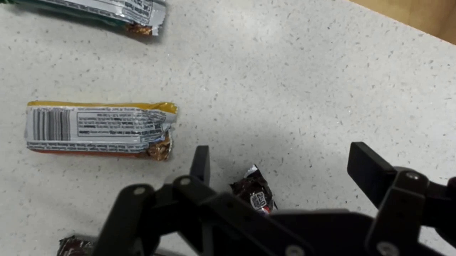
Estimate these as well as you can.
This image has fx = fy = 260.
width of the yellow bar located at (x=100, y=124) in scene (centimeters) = 3.7
